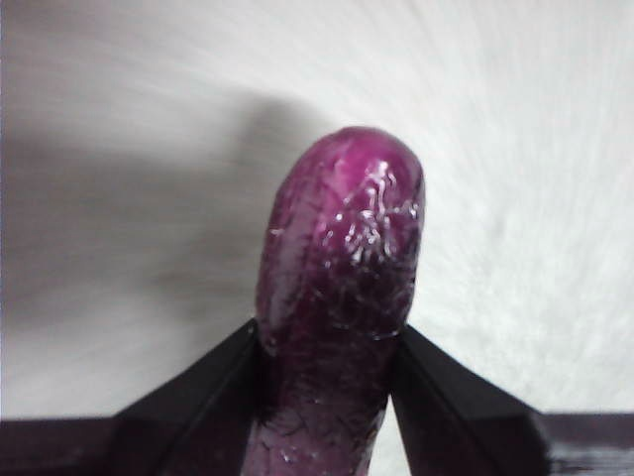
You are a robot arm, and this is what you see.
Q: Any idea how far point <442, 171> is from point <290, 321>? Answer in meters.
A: 0.119m
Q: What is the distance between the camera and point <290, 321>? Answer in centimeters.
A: 9.5cm
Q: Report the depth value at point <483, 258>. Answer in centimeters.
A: 19.6cm
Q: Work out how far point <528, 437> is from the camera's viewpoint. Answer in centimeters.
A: 5.7cm
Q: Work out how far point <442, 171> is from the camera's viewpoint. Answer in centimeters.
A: 18.9cm
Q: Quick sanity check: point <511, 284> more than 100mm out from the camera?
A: yes
